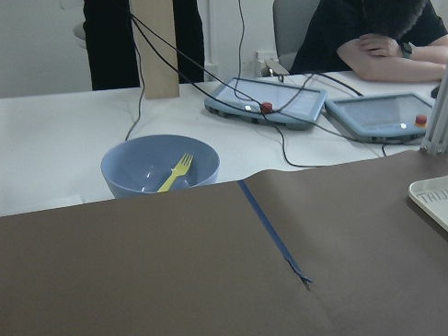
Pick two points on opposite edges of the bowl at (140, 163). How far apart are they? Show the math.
Actual size ≈ 19.7 cm
Opposite edges: (102, 172), (216, 154)
Size in pixels = √((216 - 102)² + (172 - 154)²) = 115 px
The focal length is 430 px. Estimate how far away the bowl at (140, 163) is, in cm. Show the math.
Depth = focal length · actual size / size in pixels = 430 · 19.7 / 115 = 73.7 cm
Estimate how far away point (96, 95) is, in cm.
114.9
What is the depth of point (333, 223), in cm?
61.2
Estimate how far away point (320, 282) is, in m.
0.513
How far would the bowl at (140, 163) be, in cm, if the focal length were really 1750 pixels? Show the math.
Depth = focal length · actual size / size in pixels = 1750 · 19.7 / 115 = 299.8 cm
